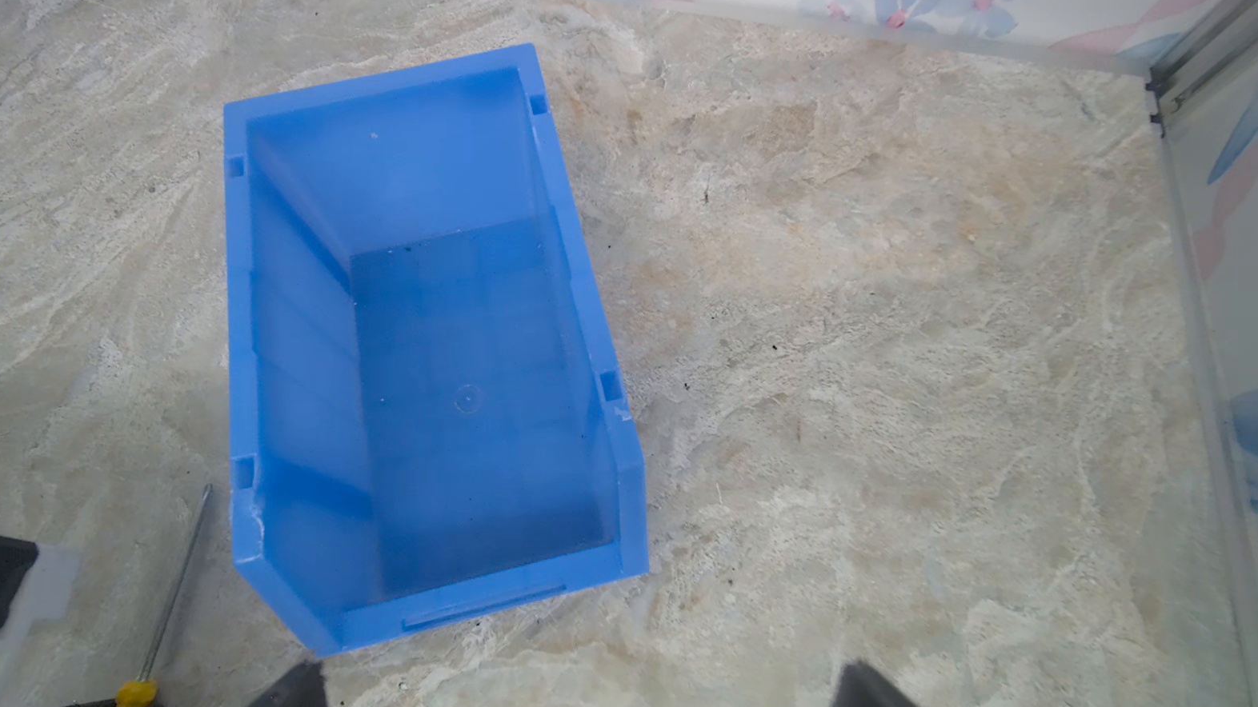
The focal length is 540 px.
### Not the pixel distance, the real one: how far is the screwdriver at x=135, y=695 from the blue bin at x=439, y=461? Use cm.
18.0 cm.

### The blue bin — real length? Use cm.
24.5 cm.

### Before I do anything, I need to know how wide the blue bin is. Use cm.
15.1 cm.

### Depth of the blue bin from the viewer? Use cm.
31.5 cm.

